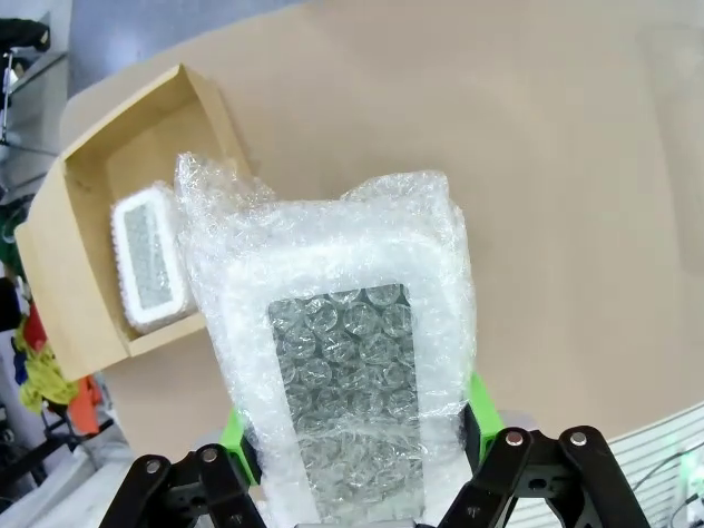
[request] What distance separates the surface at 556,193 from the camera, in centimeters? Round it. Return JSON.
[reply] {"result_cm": 39}
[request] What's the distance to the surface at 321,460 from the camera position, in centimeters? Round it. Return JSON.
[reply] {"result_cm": 12}
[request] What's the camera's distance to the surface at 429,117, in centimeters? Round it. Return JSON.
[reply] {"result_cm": 40}
